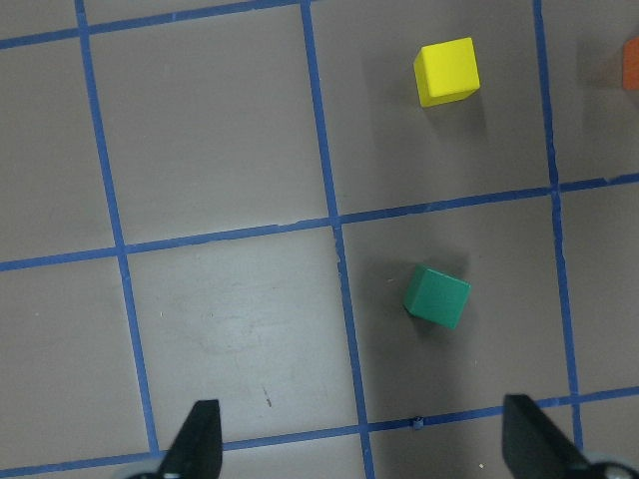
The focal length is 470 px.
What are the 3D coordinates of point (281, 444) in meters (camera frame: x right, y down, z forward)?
(-0.054, 0.238, 0.539)

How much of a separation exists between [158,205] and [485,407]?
43.5 cm

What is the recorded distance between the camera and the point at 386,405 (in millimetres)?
536

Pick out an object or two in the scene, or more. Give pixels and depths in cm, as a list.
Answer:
- green cube (436, 296): 46.4 cm
- yellow cube (445, 71): 44.6 cm

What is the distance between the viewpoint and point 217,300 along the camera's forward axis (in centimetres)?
52.0

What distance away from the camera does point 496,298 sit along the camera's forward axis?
52.1 centimetres

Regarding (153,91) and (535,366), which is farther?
(535,366)

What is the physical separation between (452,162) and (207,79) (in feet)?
0.901

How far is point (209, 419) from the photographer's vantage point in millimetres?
126

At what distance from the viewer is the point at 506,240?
0.512 metres

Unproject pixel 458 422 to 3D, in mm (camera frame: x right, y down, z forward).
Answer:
(152, 213, 540)

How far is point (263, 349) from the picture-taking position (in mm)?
527

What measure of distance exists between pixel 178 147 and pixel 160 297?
0.549 ft

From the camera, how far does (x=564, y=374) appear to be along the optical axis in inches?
20.96

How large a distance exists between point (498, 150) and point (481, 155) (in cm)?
1.9

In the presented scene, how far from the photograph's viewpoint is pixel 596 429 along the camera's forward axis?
0.541 m

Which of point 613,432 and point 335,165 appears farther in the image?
point 613,432
